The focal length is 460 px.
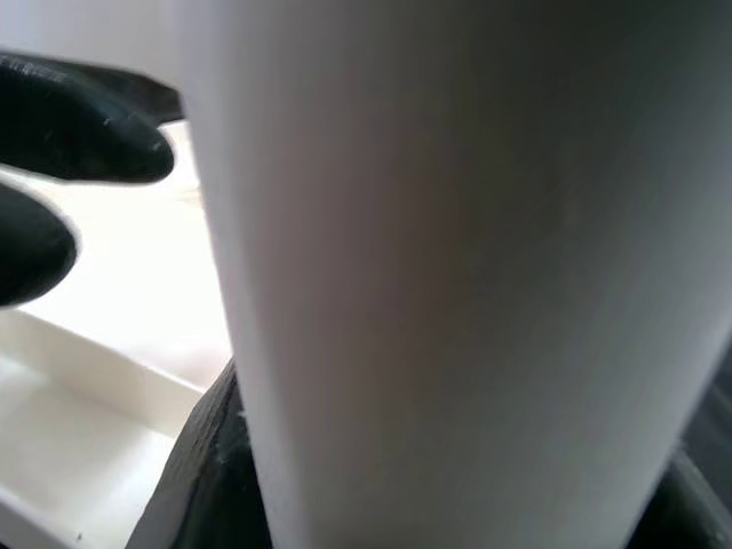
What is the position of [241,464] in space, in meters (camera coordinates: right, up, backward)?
(-0.017, -0.027, -0.062)

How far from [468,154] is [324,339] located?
28 mm

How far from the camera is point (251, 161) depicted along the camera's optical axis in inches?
2.11

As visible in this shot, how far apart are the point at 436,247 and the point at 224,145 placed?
0.092 ft

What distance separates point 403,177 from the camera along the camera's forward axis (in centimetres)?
4.7

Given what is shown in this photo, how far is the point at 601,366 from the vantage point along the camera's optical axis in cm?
5.7

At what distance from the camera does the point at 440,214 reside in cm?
4.7

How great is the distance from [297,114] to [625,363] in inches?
1.96

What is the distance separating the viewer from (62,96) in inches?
4.31

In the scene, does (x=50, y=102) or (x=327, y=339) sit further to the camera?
(x=50, y=102)

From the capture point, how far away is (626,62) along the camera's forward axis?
0.144 feet

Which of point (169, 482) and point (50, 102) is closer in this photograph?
point (169, 482)

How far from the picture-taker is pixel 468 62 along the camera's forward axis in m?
0.043

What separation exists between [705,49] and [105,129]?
11.9cm

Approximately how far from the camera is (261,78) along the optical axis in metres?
0.050

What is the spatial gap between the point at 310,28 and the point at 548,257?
34 mm

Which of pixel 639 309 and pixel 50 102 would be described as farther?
pixel 50 102

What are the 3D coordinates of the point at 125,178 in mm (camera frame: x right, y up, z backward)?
(-63, 23, -120)

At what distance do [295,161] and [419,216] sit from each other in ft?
0.049

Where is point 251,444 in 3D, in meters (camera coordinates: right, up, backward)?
(-0.016, -0.025, -0.064)

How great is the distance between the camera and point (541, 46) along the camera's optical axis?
4.3 cm
